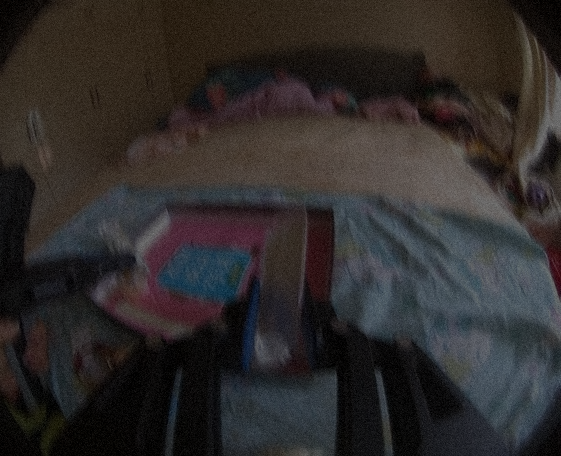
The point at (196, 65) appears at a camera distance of 192.0 cm.
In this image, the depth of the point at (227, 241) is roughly 31.2 cm.
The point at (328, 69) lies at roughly 143.3 cm from the camera.
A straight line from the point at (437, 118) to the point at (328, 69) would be 99.4 cm long.
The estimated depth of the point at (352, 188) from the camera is 42.4 cm.
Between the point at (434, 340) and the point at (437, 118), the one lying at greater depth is the point at (437, 118).
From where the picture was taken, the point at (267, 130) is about 96.6 cm away.
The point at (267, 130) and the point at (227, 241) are 82.5 cm apart.
